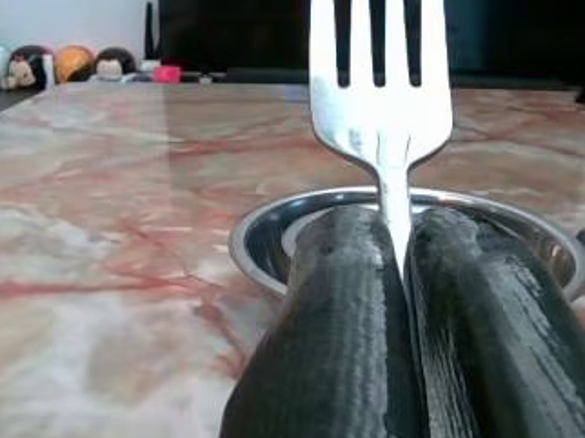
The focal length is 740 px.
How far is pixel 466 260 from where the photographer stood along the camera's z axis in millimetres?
79

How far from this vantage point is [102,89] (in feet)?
3.451

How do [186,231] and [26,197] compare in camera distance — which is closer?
[186,231]

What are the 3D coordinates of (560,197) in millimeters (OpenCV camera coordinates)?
(217, -17, 596)

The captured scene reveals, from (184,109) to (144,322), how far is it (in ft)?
1.882

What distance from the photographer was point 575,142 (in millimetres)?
789

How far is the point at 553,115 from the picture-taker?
925 mm

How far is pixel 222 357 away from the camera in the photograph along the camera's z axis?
13.57 inches

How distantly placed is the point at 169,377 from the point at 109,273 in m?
0.128

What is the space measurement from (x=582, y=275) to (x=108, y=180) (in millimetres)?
410

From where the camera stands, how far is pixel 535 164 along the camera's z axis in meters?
0.694

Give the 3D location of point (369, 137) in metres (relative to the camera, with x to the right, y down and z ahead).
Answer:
(0.012, -0.013, 0.118)

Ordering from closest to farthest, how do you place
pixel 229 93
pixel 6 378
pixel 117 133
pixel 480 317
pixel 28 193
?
pixel 480 317
pixel 6 378
pixel 28 193
pixel 117 133
pixel 229 93

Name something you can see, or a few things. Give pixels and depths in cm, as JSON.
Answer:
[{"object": "silver fork", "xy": [384, 117], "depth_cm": 12.0}]

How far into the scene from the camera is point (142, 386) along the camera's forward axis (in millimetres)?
320

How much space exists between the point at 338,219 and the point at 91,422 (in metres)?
0.234

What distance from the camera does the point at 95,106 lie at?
0.938 m

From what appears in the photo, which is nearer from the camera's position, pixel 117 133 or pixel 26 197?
pixel 26 197
